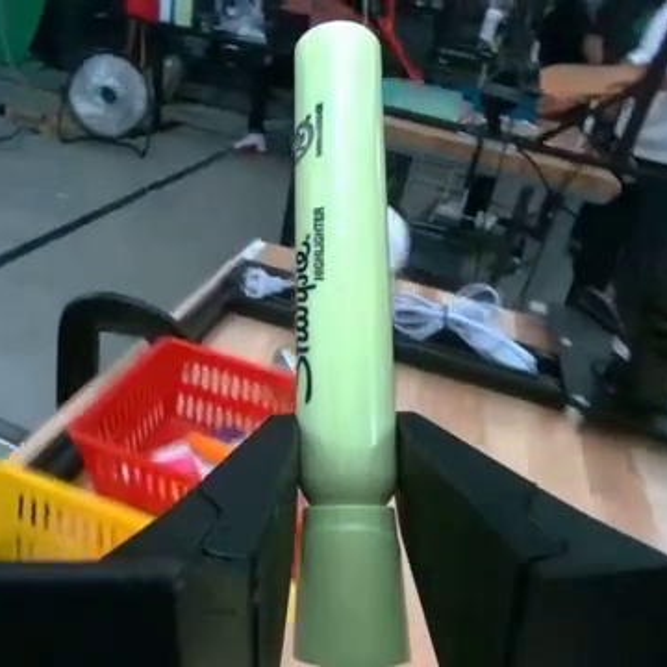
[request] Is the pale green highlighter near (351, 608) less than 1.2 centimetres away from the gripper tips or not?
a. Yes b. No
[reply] b.
